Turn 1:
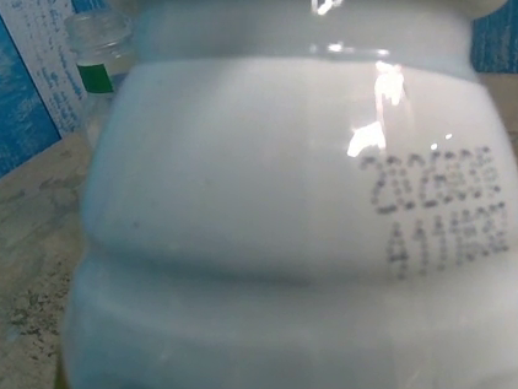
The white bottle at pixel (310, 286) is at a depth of 0.05 m.
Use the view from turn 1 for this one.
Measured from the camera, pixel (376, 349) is 0.05 m away.
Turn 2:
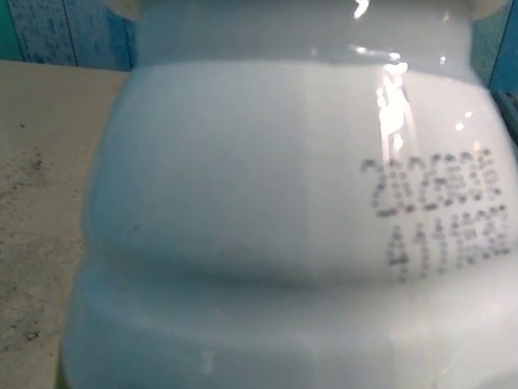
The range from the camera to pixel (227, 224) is 0.05 m.
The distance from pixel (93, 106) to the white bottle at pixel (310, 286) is 0.53 m.
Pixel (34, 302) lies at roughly 0.29 m from the camera.
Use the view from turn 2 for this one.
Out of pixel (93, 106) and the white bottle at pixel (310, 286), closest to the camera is the white bottle at pixel (310, 286).
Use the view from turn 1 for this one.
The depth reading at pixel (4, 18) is 0.53 m.
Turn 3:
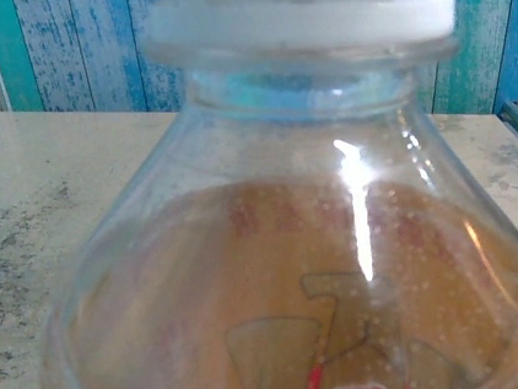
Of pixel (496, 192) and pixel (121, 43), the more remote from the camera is pixel (121, 43).
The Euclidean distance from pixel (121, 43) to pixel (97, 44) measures 0.03 m.
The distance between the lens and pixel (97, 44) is 0.69 m.
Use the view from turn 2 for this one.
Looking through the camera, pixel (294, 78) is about 0.05 m away.
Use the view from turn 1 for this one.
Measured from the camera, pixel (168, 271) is 0.05 m away.
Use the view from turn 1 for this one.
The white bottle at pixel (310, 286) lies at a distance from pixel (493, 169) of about 0.03 m.
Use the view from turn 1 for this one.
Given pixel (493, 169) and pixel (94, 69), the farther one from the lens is pixel (94, 69).
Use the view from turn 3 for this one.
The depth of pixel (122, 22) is 0.67 m.
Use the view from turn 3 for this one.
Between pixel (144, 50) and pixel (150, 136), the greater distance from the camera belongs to pixel (144, 50).
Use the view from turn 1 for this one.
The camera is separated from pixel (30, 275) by 0.37 m.
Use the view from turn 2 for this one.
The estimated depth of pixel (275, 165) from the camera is 0.05 m.
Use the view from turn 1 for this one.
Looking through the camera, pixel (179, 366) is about 0.05 m away.
